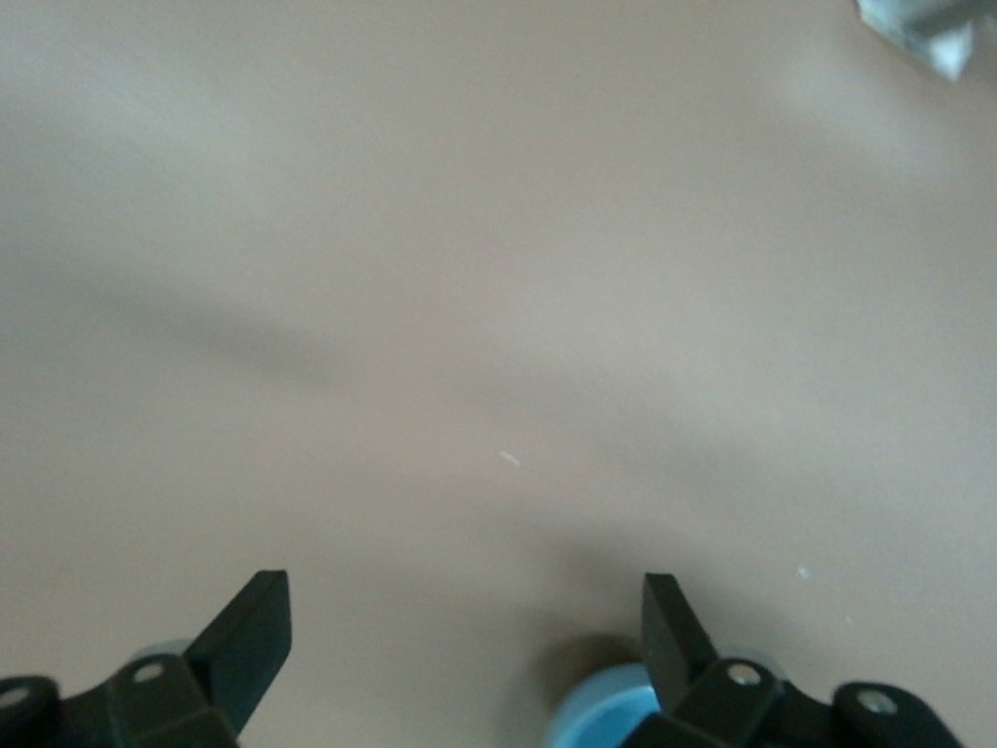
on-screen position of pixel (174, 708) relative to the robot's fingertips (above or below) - below
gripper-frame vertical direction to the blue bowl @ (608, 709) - down
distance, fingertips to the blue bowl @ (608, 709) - 0.265m
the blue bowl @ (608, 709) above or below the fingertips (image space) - below
